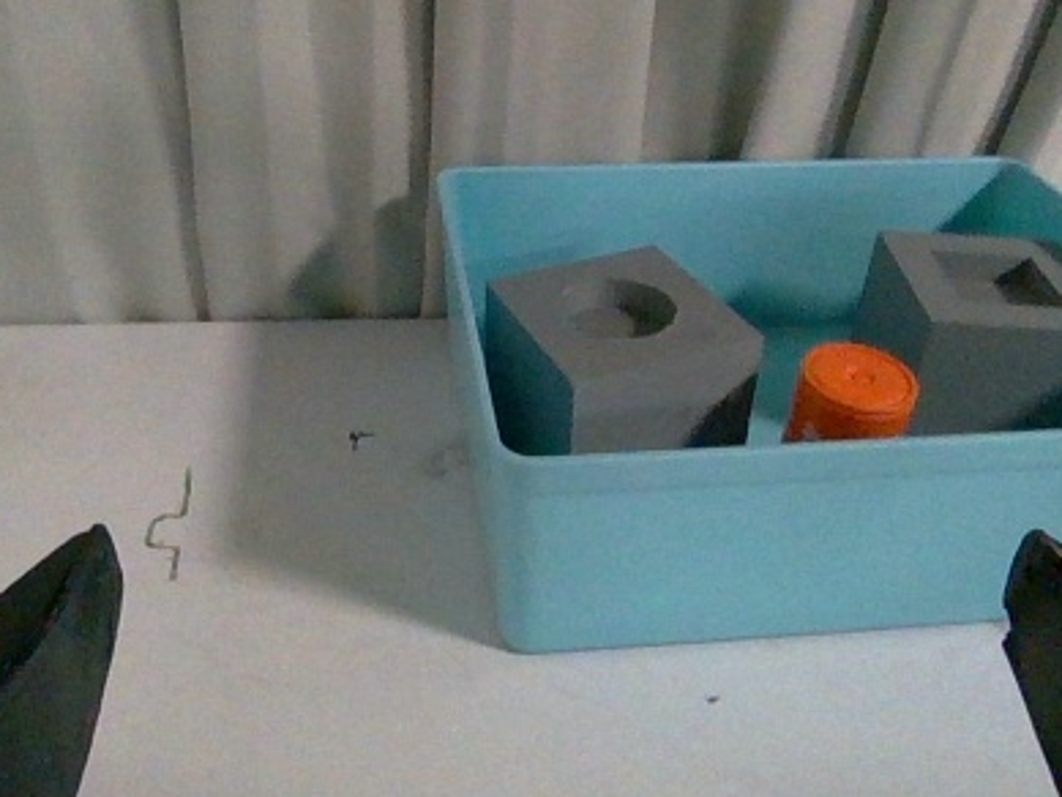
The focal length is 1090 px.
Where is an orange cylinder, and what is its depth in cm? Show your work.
Position in the image: (858, 391)
Edges: (798, 391), (918, 391)
Apparent size = 918 - 798 = 120 px
True size: about 4.6 cm
Depth = focal length * true size / apparent size = 1090 * 4.6 / 120 = 41.8 cm
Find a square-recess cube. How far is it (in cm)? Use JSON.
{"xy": [1003, 331], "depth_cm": 46.7}
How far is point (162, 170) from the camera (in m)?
0.57
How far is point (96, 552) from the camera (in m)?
0.10
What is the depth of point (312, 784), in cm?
37.1
